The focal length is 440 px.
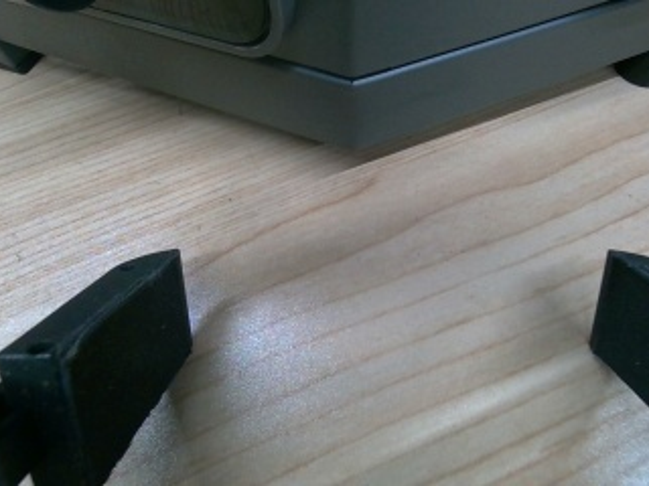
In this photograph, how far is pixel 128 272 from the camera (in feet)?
0.293

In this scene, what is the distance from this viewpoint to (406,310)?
0.447ft

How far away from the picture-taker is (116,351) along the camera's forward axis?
0.074m

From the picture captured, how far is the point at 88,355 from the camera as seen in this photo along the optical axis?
6.7 centimetres

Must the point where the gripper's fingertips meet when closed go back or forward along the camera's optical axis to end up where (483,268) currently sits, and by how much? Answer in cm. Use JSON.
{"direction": "forward", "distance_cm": 2.9}

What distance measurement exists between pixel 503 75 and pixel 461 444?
11.3 cm

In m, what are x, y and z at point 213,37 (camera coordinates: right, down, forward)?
(-0.030, -0.056, 0.121)

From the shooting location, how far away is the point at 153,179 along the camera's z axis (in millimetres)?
161

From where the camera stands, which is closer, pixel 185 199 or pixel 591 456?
pixel 591 456

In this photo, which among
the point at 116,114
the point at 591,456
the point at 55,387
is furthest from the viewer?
the point at 116,114

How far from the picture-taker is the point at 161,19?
0.124 metres

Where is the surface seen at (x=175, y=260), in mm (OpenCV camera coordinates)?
(-31, 4, 95)

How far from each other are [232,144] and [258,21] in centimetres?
6.3

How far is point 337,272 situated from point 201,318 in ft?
0.146

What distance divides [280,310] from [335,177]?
2.07 inches

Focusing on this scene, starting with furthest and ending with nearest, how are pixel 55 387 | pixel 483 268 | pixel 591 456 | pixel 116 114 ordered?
pixel 116 114, pixel 483 268, pixel 591 456, pixel 55 387

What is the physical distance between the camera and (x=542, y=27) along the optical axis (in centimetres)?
12.8

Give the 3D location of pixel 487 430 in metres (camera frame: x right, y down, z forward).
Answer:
(0.046, 0.053, 0.120)

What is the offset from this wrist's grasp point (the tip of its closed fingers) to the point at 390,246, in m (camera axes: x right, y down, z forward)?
(0.007, -0.007, 0.034)

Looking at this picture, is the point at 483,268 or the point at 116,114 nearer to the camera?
the point at 483,268

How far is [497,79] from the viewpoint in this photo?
0.139 metres

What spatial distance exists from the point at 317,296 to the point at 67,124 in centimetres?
11.9

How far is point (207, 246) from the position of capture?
0.148m

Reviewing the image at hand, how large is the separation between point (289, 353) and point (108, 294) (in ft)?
0.213

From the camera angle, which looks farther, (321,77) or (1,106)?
(1,106)

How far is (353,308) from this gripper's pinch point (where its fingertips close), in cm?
2.8

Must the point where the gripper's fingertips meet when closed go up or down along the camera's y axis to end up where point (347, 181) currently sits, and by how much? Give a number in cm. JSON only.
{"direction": "up", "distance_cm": 3.0}
